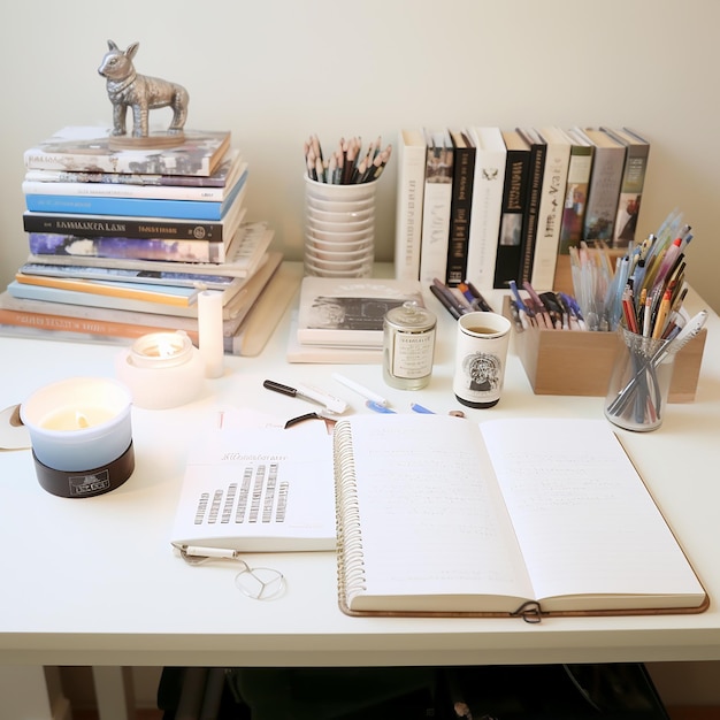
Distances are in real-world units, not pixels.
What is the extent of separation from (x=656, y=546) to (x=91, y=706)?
44.0 inches

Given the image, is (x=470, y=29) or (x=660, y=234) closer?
(x=660, y=234)

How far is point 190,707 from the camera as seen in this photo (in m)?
1.18

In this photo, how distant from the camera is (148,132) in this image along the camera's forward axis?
3.77 feet

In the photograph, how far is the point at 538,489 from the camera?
82cm

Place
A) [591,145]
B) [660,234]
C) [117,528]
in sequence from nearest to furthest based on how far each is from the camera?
[117,528], [660,234], [591,145]

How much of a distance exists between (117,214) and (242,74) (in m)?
0.34

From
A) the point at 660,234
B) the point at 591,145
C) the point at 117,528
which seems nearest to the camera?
the point at 117,528

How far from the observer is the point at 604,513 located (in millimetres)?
789

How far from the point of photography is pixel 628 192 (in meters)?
1.23

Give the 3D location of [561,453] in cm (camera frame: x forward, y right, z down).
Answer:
(88, 21, 10)

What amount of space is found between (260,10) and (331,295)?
17.5 inches

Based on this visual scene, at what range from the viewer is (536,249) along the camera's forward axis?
1252mm

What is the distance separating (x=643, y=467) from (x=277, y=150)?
77cm

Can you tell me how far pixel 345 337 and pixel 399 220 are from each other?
0.28 meters

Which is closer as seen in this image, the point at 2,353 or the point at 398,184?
the point at 2,353

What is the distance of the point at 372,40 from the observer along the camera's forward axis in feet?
4.10

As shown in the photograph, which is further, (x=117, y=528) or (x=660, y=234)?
(x=660, y=234)

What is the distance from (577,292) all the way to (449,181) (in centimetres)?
27

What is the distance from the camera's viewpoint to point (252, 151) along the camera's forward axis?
1.33 metres

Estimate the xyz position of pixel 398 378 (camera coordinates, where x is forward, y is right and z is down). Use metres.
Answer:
(1.01, 0.05, 0.02)

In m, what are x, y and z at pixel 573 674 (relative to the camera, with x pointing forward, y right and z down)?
(1.06, 0.27, 0.40)

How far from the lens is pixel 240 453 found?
867 mm
